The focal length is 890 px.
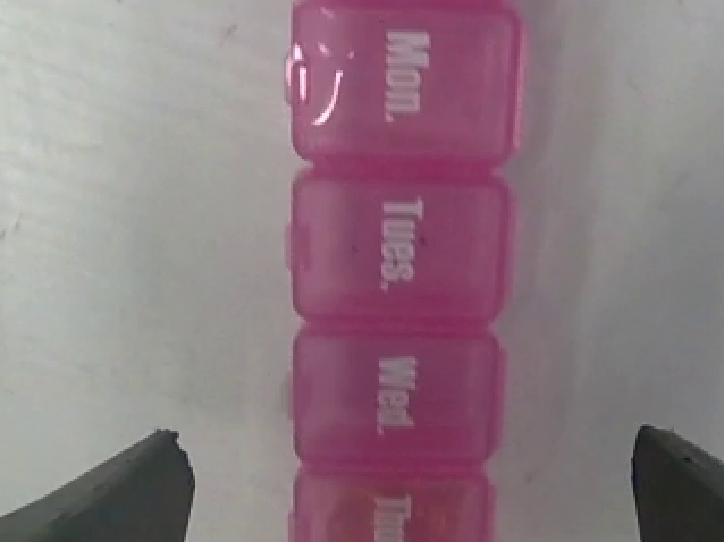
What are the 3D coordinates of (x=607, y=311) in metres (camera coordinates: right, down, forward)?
(0.051, 0.009, 0.182)

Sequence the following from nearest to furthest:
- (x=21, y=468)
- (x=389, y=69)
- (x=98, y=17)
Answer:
(x=389, y=69) < (x=98, y=17) < (x=21, y=468)

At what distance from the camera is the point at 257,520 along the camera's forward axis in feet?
0.64

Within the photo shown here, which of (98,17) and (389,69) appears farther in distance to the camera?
(98,17)

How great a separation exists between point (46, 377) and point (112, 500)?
8.2 cm

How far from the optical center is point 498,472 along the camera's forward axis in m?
0.19

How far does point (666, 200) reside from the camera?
0.18m

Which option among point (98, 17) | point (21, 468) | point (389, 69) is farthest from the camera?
point (21, 468)

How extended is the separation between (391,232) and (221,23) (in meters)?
0.05

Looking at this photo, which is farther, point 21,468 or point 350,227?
point 21,468

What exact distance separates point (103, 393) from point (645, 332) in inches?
4.53

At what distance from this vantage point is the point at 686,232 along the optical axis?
0.584 feet

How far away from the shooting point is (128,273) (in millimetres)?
183

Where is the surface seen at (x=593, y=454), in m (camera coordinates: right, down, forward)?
(0.051, 0.040, 0.189)

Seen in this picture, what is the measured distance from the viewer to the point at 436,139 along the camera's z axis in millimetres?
152

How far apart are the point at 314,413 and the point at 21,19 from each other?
0.09 meters

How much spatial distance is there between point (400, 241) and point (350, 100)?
0.03 meters

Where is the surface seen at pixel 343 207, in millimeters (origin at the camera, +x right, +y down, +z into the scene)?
(-3, -11, 155)

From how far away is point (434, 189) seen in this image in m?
0.15

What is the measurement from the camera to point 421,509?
168mm

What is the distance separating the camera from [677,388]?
0.18 m

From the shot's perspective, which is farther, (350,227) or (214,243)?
(214,243)
